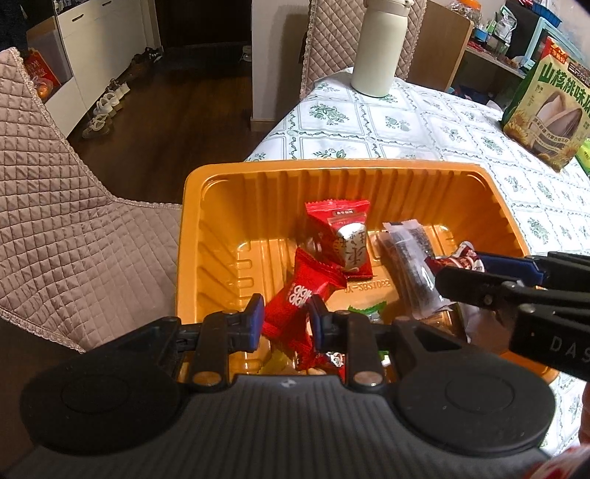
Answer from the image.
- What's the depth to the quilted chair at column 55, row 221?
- 44.9 cm
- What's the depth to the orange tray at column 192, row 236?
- 15.9 cm
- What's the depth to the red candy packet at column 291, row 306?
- 18.0 cm
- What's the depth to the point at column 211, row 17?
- 193.9 cm
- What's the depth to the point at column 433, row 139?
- 34.0 cm
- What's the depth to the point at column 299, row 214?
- 21.9 cm
